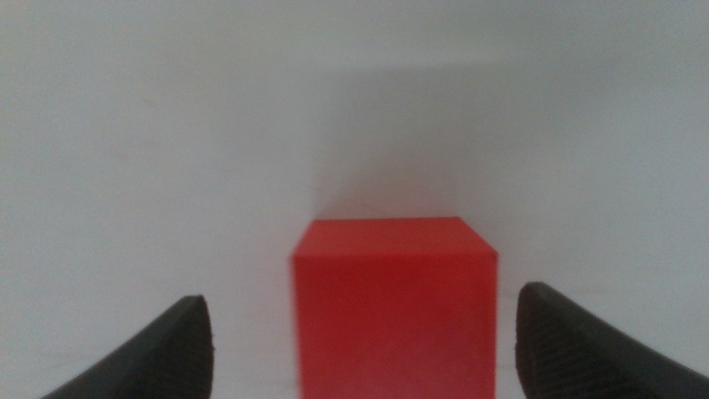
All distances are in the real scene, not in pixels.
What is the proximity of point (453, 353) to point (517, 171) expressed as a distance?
0.07 metres

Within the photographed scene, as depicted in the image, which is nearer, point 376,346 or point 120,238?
point 376,346

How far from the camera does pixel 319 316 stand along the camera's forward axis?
12.5 centimetres

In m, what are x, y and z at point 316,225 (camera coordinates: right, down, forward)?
(-0.012, 0.008, 0.160)

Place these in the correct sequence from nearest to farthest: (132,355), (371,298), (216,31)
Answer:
(132,355) → (371,298) → (216,31)

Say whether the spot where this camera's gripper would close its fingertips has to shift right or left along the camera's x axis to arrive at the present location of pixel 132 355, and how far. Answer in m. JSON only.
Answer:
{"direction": "left", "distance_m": 0.043}

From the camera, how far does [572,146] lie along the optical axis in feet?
0.55

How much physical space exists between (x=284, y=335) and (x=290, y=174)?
2.18 inches

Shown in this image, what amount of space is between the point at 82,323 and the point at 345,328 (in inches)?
3.96

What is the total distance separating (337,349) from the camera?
126 millimetres

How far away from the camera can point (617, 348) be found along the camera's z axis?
8.5 cm

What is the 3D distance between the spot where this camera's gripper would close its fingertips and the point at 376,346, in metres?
0.009

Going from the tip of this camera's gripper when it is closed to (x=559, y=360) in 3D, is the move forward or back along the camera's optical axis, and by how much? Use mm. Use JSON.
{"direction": "back", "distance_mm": 21}

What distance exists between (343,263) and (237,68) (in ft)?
0.25

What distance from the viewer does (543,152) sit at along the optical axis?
16.7 cm

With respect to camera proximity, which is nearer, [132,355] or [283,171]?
[132,355]

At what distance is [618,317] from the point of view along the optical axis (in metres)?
0.17

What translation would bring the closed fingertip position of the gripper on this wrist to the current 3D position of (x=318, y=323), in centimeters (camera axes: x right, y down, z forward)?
(-1.3, 0.0, 0.6)

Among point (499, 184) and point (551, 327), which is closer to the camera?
point (551, 327)

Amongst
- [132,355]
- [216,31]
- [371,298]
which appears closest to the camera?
[132,355]

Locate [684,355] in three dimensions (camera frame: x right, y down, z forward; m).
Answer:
(0.114, 0.054, 0.173)

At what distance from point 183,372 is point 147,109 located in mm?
95

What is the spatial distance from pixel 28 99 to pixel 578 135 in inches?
7.03

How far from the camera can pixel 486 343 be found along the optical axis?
0.429ft

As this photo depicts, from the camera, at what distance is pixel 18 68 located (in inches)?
6.28

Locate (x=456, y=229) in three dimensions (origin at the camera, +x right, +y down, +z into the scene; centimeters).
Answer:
(3.1, 0.9, 15.2)

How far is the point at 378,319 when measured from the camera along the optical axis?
12.5 centimetres
